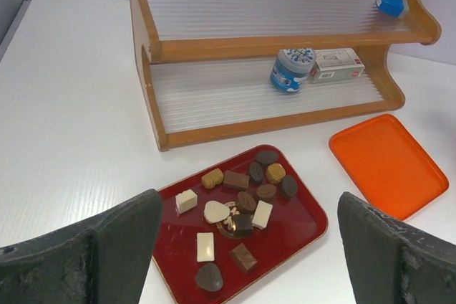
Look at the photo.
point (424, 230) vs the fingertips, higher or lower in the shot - lower
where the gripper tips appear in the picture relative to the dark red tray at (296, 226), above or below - above
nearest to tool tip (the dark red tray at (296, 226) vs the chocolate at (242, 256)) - the chocolate
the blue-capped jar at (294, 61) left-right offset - right by 2 inches
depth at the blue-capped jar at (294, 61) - 20 inches
